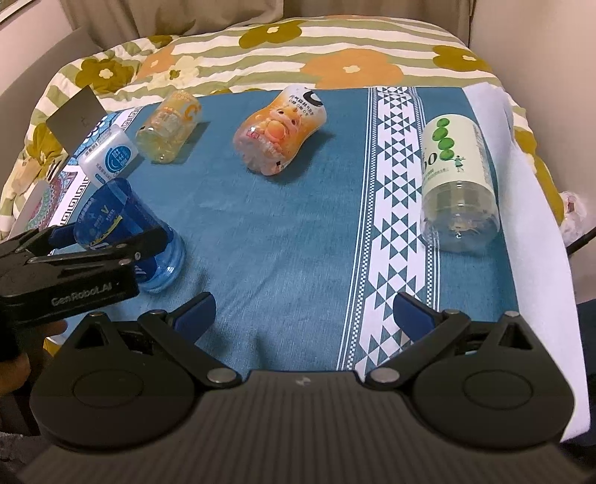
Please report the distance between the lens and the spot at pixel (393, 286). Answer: Around 19.7 cm
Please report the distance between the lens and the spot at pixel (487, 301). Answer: Around 17.3 cm
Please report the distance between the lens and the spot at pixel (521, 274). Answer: Around 14.1 cm
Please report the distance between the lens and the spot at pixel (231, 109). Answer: Around 34.2 cm
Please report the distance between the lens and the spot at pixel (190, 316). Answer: Around 10.0 cm
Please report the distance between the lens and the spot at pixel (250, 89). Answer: Around 68.9 cm
